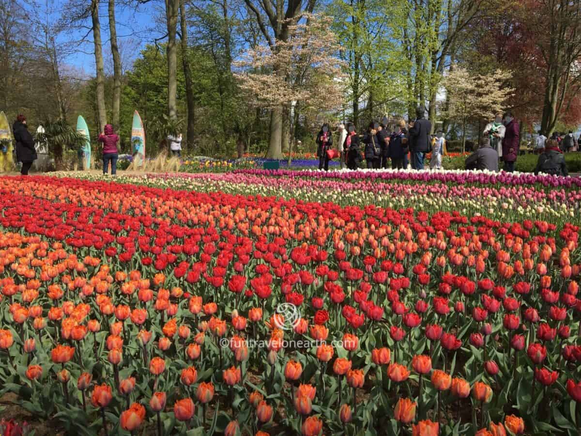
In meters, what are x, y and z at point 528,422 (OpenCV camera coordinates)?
(0.99, 0.85, 1.87)

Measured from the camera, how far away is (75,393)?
2.01 metres

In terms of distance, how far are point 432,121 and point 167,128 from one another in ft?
48.6

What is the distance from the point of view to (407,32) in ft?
87.1

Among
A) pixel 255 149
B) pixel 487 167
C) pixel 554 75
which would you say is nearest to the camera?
pixel 487 167

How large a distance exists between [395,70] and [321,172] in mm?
15573

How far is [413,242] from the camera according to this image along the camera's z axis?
11.6 feet

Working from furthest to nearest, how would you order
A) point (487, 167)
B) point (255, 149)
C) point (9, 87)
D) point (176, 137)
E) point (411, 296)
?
1. point (255, 149)
2. point (9, 87)
3. point (176, 137)
4. point (487, 167)
5. point (411, 296)

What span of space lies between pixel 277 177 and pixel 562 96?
825 inches

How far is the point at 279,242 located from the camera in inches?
146

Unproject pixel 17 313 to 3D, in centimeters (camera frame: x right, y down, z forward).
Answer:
(-139, 49, 228)

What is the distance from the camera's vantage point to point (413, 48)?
2694 centimetres

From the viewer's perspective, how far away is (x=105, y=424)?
1.67 meters

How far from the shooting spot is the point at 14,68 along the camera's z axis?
28.0 m

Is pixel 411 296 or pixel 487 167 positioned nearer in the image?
pixel 411 296

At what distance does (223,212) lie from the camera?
579 cm

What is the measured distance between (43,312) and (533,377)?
2.87 metres

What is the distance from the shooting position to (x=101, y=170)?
19.0m

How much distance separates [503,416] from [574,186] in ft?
22.5

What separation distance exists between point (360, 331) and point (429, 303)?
2.35ft

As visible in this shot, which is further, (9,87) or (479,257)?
(9,87)

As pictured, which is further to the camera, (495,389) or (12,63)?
(12,63)

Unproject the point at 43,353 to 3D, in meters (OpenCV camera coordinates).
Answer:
(-1.25, 0.69, 2.26)
